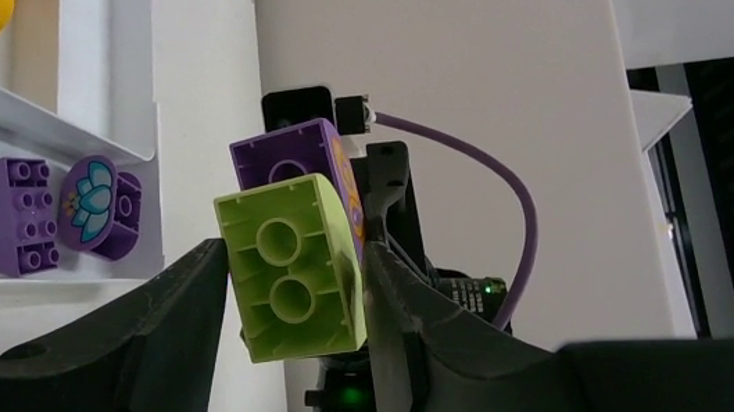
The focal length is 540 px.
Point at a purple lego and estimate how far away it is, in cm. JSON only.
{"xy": [100, 211], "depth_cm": 33.0}
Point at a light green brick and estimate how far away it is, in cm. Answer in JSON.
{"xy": [294, 267], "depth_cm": 14.5}
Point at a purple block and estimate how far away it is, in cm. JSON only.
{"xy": [13, 194], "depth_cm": 28.2}
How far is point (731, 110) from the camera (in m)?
3.546
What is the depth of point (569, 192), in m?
0.781
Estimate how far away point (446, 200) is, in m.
0.808
